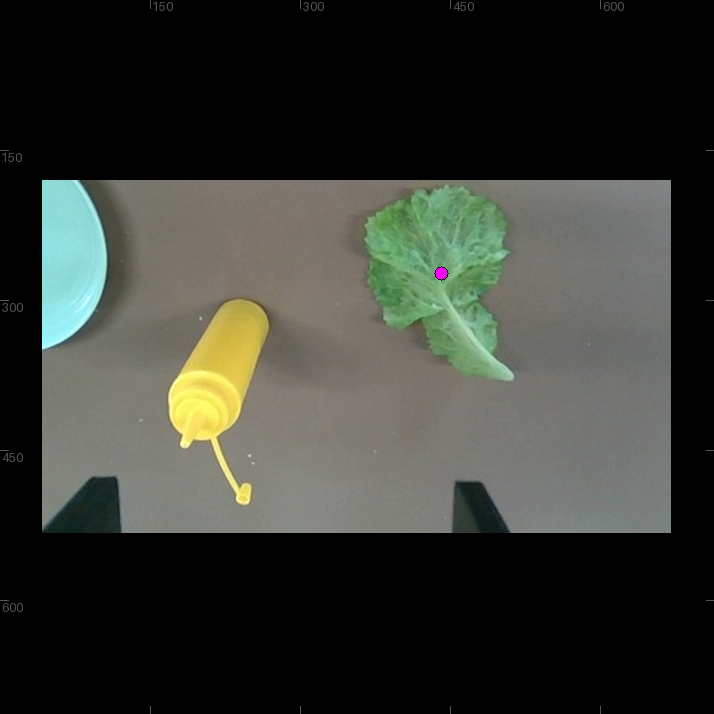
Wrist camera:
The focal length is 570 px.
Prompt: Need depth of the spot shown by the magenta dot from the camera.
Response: Around 17.7 inches

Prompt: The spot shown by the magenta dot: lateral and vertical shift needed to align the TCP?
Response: 4.0 inches right and 1.5 inches up

